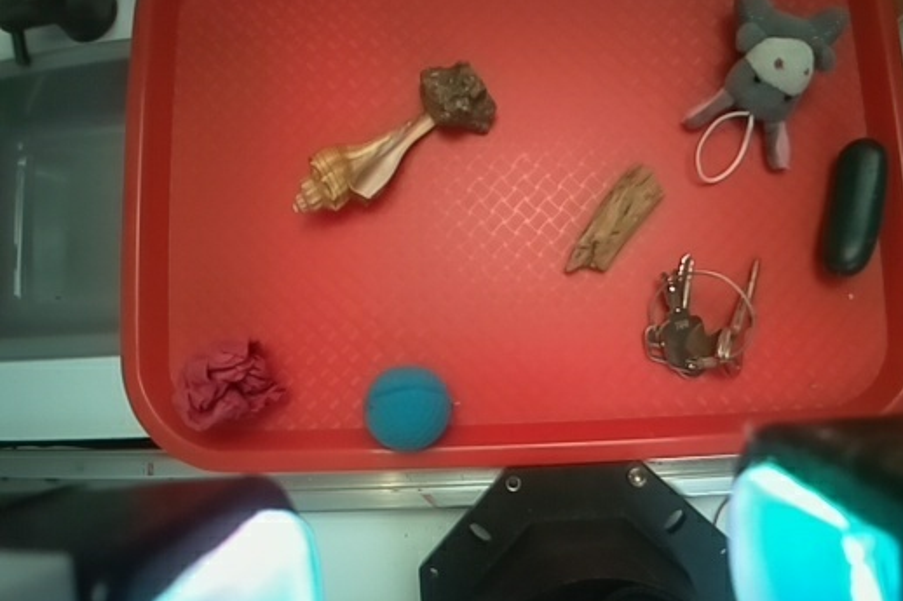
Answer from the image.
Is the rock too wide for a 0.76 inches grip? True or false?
True
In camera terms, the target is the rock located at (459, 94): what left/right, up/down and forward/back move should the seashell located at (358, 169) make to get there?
1.9 inches right, 1.4 inches up and 0.0 inches back
